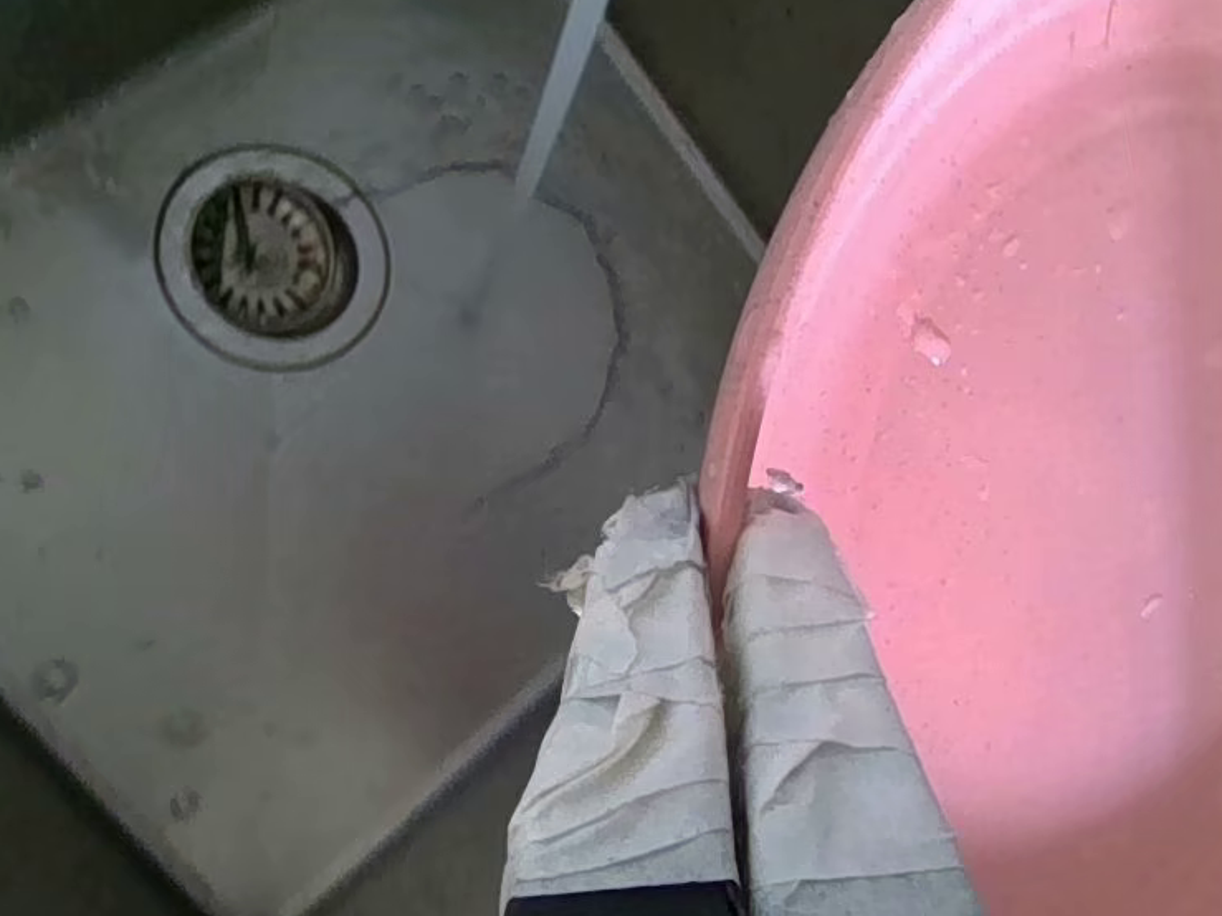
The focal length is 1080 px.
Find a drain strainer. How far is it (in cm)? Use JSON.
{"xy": [273, 248], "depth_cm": 56.8}
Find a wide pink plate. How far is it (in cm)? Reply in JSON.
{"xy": [1184, 372], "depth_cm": 18.3}
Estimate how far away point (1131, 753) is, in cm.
20.1
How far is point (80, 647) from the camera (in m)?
0.523
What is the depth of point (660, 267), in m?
0.633
